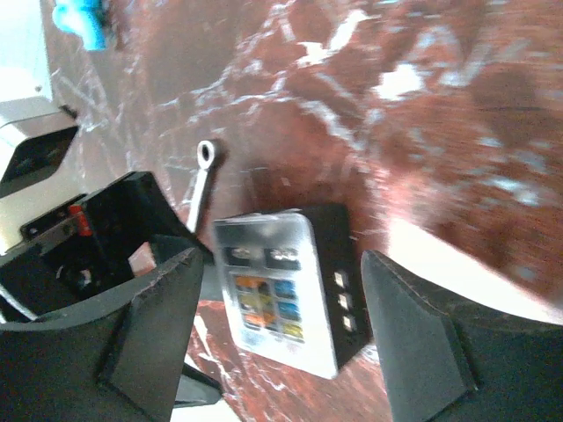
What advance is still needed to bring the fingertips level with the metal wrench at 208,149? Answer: 12.5 cm
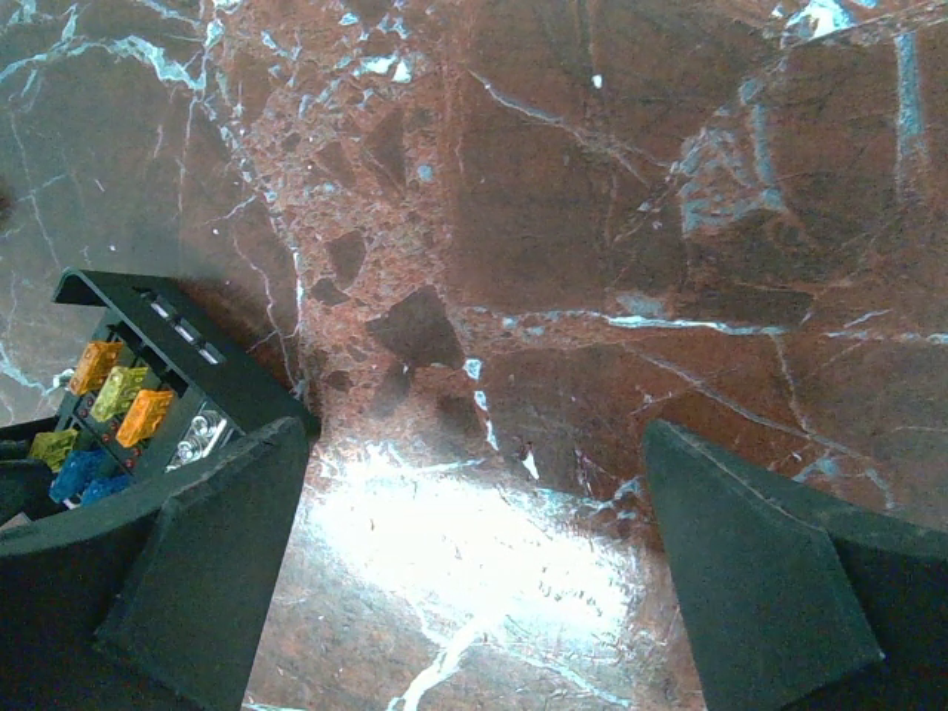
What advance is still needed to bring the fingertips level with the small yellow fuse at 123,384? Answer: 2.3 cm
